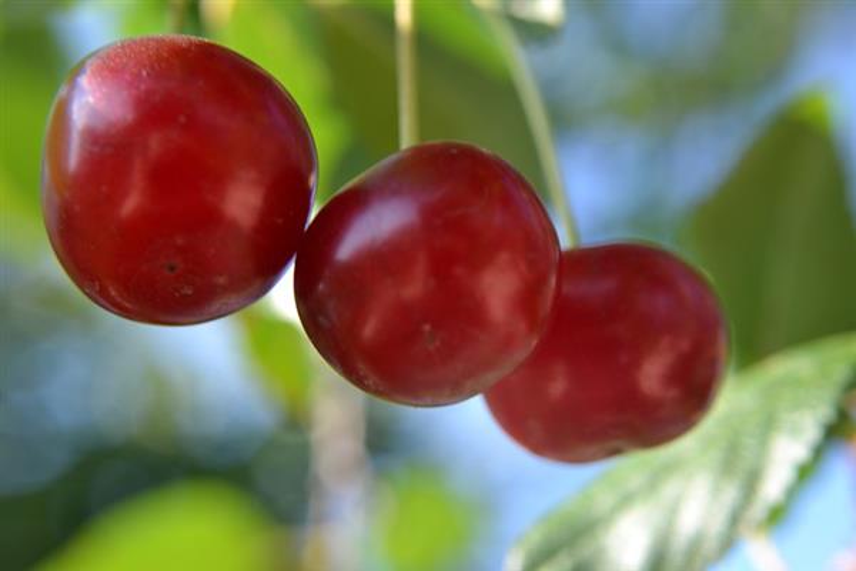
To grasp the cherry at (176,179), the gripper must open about 1.9 centimetres.
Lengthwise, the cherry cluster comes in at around 4.9 centimetres.
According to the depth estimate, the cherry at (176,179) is 14.9 centimetres from the camera.
